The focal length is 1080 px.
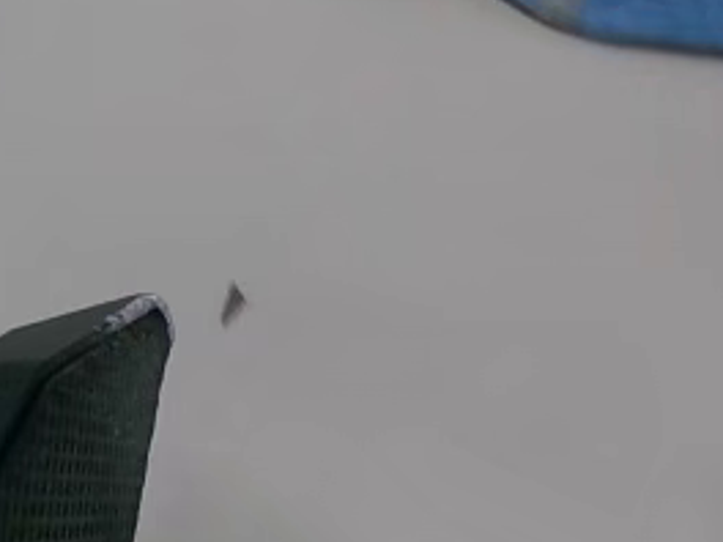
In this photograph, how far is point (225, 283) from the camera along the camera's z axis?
0.158m

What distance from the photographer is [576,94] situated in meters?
0.197

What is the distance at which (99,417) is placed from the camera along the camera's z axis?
0.283 ft

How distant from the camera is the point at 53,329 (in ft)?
0.289

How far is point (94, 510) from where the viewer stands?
3.35 inches

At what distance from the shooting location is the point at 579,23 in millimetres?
207
